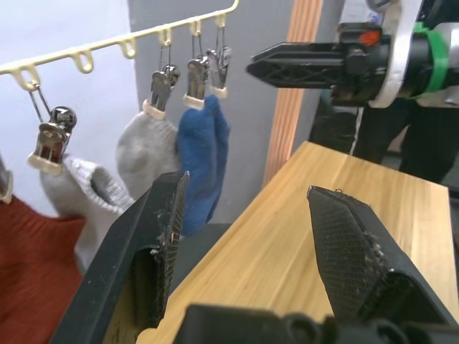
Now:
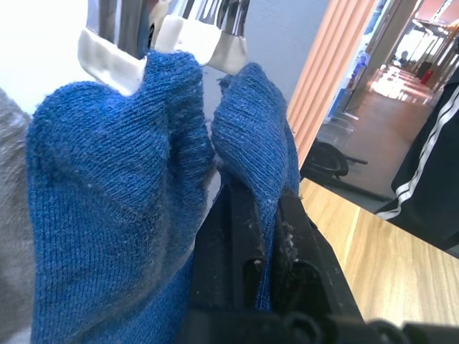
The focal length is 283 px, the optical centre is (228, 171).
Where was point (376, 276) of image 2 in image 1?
hidden
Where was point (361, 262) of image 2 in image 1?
hidden
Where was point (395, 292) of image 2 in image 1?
hidden
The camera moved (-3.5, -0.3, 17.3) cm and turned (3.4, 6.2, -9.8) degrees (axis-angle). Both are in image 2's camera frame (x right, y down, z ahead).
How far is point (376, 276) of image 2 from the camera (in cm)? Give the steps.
Match in image 1: hidden, so can't triangulate
Estimated depth ≈ 35.1 cm
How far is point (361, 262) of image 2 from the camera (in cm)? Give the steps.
Match in image 1: hidden, so can't triangulate
Estimated depth ≈ 36.9 cm
